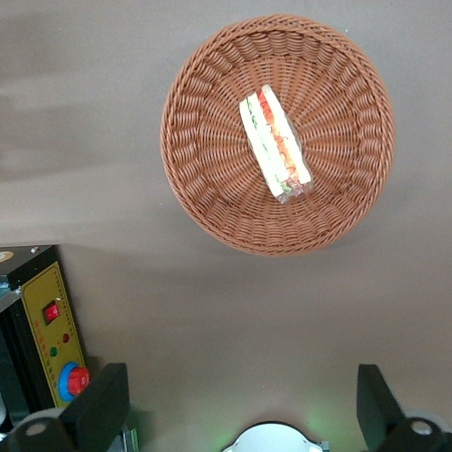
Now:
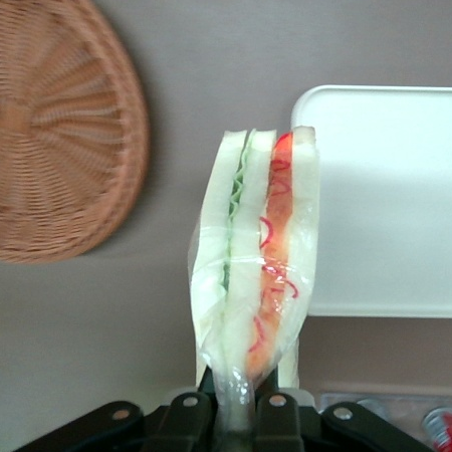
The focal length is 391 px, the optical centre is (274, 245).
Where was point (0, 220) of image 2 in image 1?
[256, 225]
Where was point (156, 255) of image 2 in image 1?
[370, 241]
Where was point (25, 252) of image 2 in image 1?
[288, 246]
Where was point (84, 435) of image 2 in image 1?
on the gripper
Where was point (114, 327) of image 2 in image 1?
[329, 306]
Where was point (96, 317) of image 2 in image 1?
[316, 299]
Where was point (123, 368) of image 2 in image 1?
[333, 341]
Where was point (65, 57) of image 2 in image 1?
[320, 93]
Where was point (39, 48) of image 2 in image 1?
[301, 88]
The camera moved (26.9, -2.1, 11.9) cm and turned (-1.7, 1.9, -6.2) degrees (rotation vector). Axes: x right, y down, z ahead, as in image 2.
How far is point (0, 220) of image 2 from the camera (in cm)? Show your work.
Same point in image 1: (256, 225)
Lens distortion: small
With the camera's turn undone = (256, 225) rotated by (1.7, -1.9, 6.2) degrees = (246, 211)
Disparity in x = 246 − 0 = 246 px
Pixels from centre = 246 − 274 = -28 px
Depth = (focal length × move right − pixels from centre × move ahead) / disparity = (391 × 26.9 − (-28) × 11.9) / 246 = (10517.9 − (-333.2)) / 246 = 10851.1 / 246 = 44.1 cm
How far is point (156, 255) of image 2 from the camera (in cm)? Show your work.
Same point in image 1: (370, 241)
Lens distortion: small
With the camera's turn undone = (370, 241) rotated by (1.7, -1.9, 6.2) degrees = (357, 239)
Disparity in x = 357 − 156 = 201 px
Pixels from centre = 357 − 274 = 83 px
Depth = (focal length × move right − pixels from centre × move ahead) / disparity = (391 × 26.9 − 83 × 11.9) / 201 = (10517.9 − 987.7) / 201 = 9530.2 / 201 = 47.4 cm
